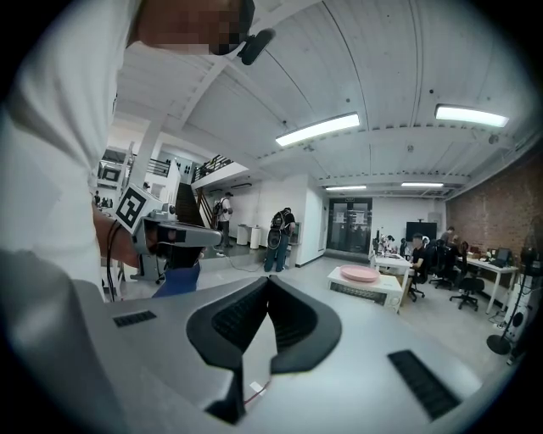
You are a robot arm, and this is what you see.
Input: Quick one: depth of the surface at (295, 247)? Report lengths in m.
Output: 3.63m.
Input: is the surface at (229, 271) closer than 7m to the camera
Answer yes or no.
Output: Yes.
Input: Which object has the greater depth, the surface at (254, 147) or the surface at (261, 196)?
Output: The surface at (261, 196).
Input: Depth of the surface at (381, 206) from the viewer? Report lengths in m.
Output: 4.23m.
